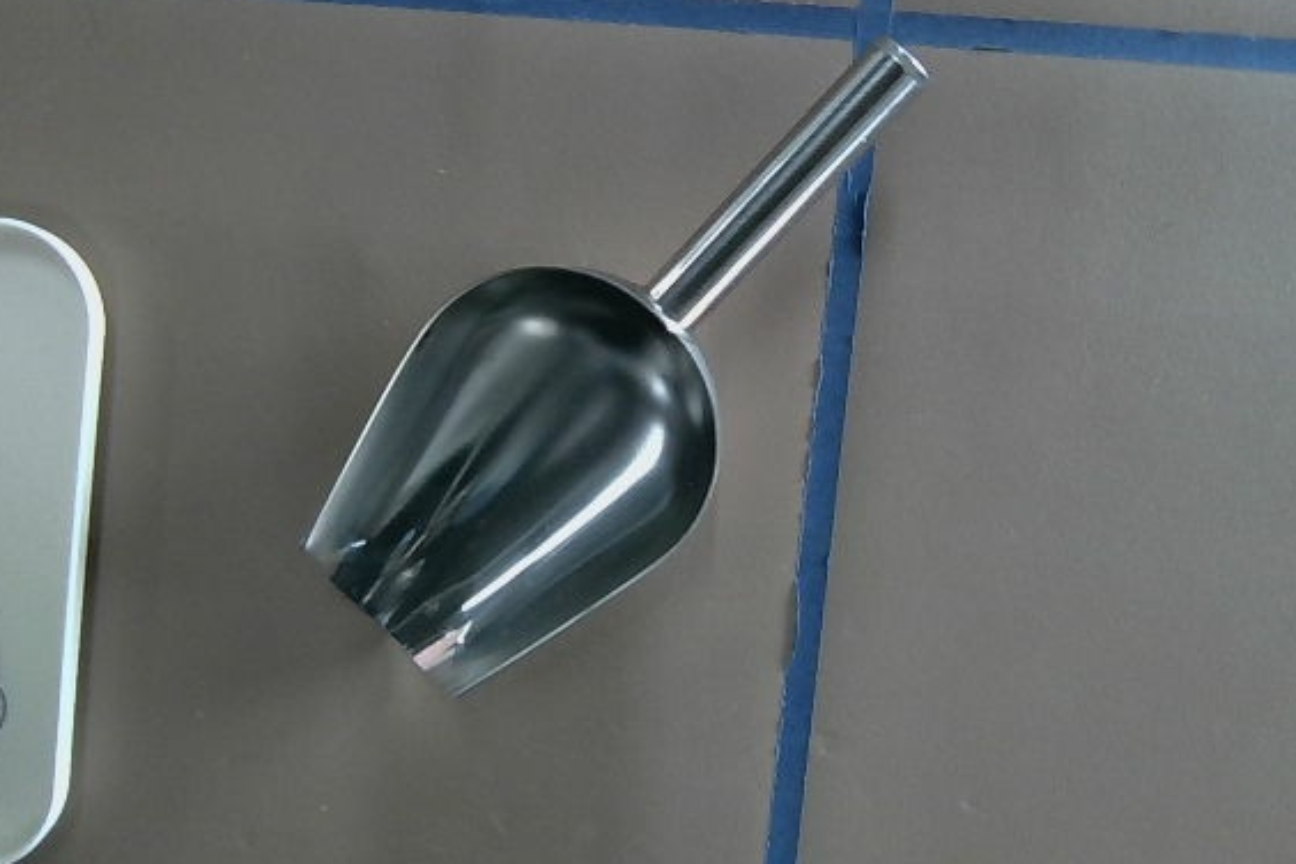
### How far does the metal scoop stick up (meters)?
0.056

